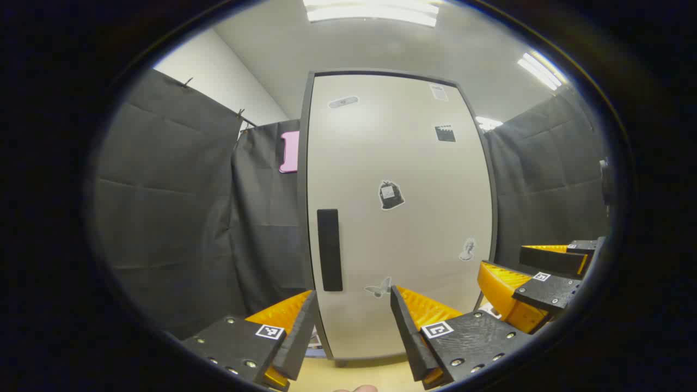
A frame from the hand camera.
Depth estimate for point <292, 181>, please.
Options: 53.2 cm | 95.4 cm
53.2 cm
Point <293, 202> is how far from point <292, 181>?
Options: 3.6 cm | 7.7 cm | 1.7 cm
7.7 cm
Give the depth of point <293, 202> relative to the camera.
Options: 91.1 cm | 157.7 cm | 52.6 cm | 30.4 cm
52.6 cm
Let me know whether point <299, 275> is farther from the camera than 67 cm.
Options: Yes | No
No
